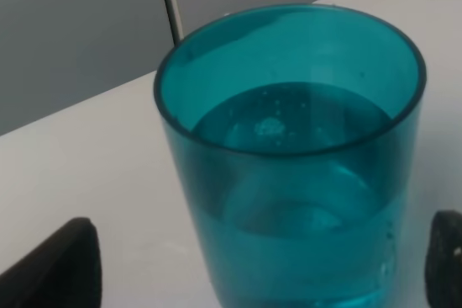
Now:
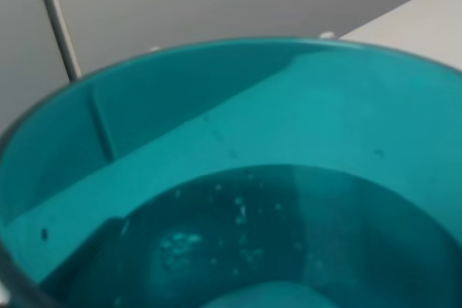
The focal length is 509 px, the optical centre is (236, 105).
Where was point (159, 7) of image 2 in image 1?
out of view
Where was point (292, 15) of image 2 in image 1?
out of view
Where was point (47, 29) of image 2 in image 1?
out of view
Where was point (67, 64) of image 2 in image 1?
out of view
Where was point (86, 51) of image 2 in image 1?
out of view
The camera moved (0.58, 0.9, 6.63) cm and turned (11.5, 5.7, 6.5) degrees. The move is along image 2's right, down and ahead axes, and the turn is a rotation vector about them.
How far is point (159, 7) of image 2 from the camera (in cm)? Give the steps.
Match in image 1: out of view, so can't triangulate
Depth: about 38.0 cm
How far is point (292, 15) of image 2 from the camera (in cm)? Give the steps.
Match in image 1: out of view, so can't triangulate
Depth: about 45.4 cm
